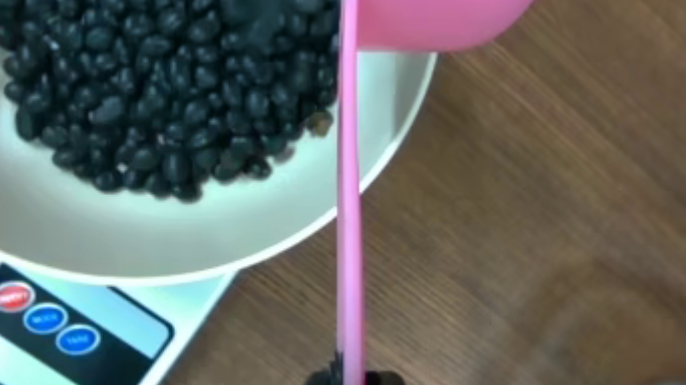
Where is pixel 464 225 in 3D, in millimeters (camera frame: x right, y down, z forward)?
(56, 15, 298)

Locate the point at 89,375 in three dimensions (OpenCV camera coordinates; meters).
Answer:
(-0.096, 0.069, 0.250)

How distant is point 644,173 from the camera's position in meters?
0.315

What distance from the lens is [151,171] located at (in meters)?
0.225

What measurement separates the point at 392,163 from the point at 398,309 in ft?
0.215

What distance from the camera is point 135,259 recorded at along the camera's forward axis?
0.186 m

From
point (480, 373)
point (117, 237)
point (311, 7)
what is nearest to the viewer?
point (117, 237)

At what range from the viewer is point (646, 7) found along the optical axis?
31.4 centimetres

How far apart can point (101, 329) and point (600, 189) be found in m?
0.230

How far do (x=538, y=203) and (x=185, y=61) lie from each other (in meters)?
0.176

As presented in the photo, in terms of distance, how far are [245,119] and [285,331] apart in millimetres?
104

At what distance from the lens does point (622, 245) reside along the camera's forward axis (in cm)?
31.3

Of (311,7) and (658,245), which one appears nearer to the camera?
(311,7)

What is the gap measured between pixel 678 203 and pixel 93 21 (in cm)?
27.7

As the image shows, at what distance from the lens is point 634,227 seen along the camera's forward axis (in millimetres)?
314

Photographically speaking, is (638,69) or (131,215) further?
(638,69)

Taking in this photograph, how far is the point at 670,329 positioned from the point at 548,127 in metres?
0.118

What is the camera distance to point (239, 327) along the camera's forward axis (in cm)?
28.0

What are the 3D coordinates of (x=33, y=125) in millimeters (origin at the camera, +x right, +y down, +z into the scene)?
(-103, -23, 217)

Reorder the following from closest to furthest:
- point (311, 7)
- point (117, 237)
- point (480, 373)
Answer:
point (117, 237) < point (311, 7) < point (480, 373)

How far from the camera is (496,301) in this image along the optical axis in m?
0.301

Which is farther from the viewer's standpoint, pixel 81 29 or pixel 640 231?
pixel 640 231

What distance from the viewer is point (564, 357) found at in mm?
308
